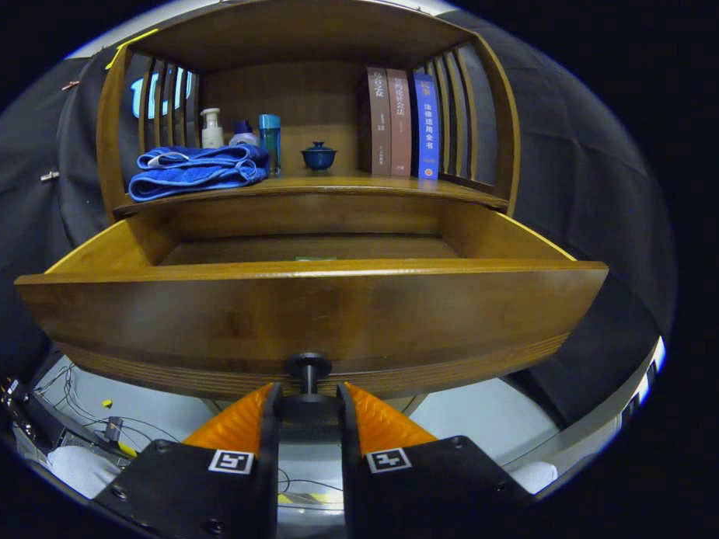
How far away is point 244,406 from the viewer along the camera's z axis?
9.5 cm

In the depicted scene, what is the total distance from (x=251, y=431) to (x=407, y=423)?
0.218 feet

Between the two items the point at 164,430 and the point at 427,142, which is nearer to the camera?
the point at 427,142

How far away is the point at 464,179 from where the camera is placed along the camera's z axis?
389mm

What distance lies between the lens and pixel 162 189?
230mm

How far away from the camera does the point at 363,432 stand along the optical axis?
83 millimetres

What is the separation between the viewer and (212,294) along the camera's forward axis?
10.9 centimetres

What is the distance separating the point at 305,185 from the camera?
26.3cm

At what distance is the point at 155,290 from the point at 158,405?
97.4 cm

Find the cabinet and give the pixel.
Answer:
[111, 126]

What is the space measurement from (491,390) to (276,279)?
1052mm

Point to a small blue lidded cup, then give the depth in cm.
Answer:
(319, 156), 43.5 cm

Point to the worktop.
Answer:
[352, 182]

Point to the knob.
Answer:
(308, 366)

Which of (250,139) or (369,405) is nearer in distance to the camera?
(369,405)

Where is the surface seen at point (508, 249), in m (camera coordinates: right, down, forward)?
(0.190, -0.031, 0.280)

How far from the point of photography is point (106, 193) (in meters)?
0.191

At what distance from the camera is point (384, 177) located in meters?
0.378

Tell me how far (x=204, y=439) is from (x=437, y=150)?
52.8 cm

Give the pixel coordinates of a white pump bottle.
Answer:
(211, 130)

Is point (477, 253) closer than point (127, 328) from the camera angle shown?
No

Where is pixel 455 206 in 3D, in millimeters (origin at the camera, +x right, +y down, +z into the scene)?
(167, -123, 403)

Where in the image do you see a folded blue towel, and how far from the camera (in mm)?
[197,171], 240 mm
